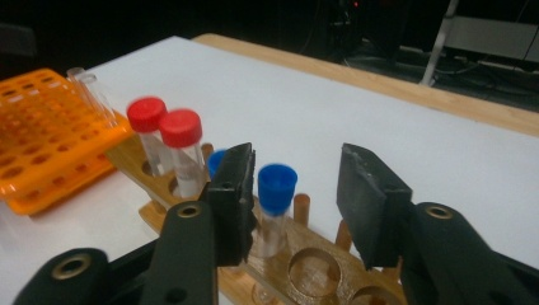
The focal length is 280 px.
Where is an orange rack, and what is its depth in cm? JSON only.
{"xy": [56, 137], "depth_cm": 28.1}
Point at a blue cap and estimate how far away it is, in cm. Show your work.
Pixel: (277, 176)
Opposite edges: (277, 164), (277, 215)
Size in the image = 215 - 164 = 51 px
Real size: about 2.0 cm
Distance = focal length * real size / size in the image = 280 * 2.0 / 51 = 11.0 cm
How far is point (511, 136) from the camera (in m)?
0.316
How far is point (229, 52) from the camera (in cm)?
54.1
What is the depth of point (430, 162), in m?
0.291
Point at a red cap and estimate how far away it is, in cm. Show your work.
Pixel: (181, 127)
Opposite edges: (161, 131), (200, 125)
Size in the image = sqrt((200 - 161)^2 + (131 - 125)^2) = 39 px
Real size: about 1.9 cm
Distance = focal length * real size / size in the image = 280 * 1.9 / 39 = 13.6 cm
